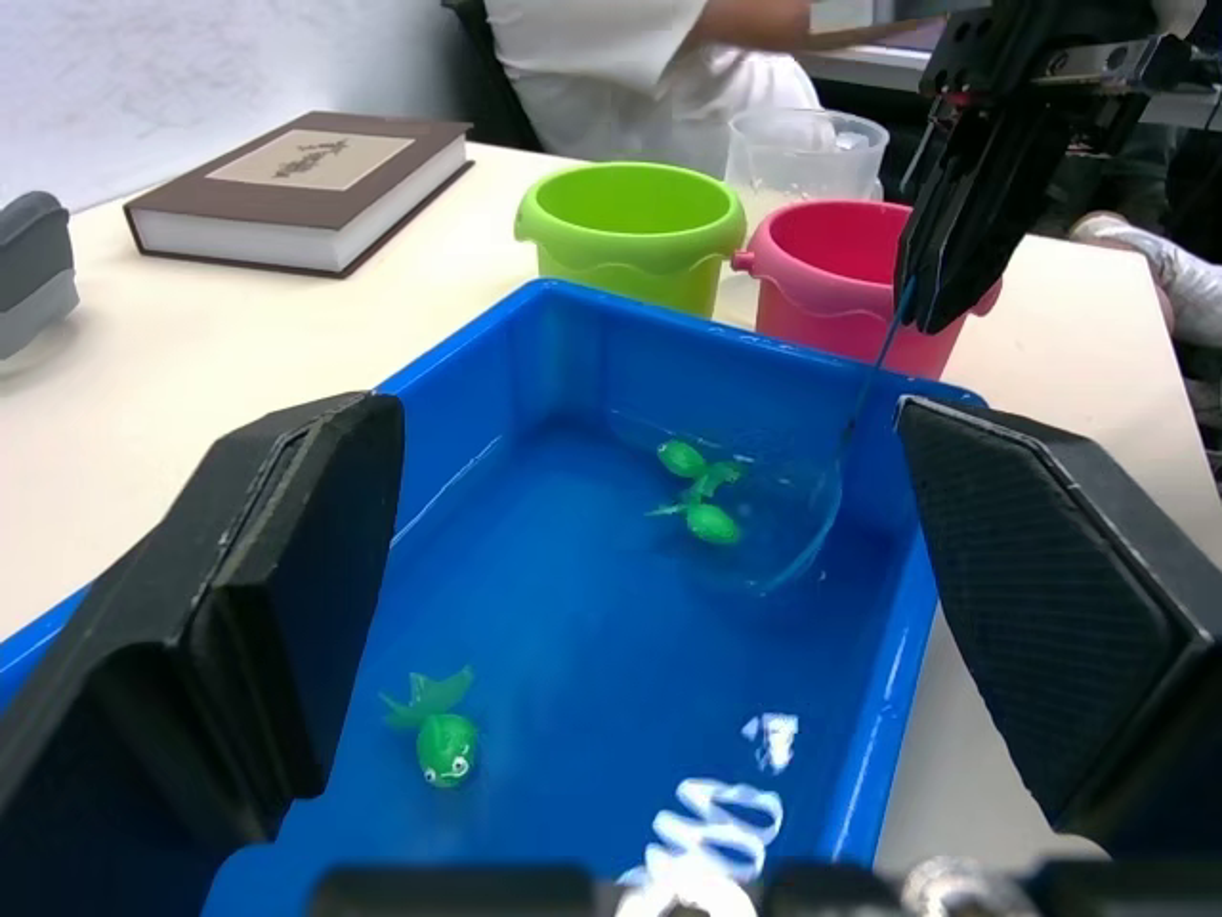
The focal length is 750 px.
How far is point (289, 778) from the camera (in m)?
0.067
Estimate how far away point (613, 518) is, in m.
0.308
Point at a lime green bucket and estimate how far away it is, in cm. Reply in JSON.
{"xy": [600, 243], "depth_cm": 33.4}
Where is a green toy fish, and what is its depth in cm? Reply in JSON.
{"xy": [447, 734], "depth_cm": 21.5}
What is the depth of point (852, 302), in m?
0.261
